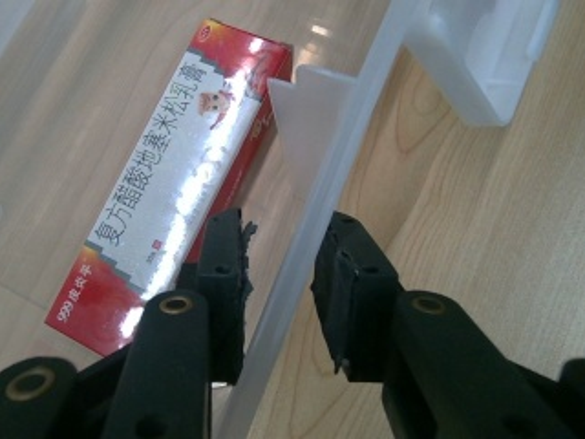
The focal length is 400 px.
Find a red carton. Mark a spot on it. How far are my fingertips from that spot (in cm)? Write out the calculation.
Where the fingertips would meet: at (273, 246), depth ≈ 11.4 cm
Red carton: at (198, 145), depth ≈ 15.7 cm
Forward = object depth - fingertip depth = 15.7 - 11.4 = 4.3 cm
Right of the fingertips ≈ -2.6 cm
Down from the fingertips ≈ -3.7 cm
Straight-line distance = √(forward² + right² + down²) = √(4.3² + (-2.6)² + (-3.7)²) = 6.2 cm
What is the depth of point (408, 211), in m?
0.168
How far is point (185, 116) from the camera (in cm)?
16.0
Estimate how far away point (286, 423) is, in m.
0.157
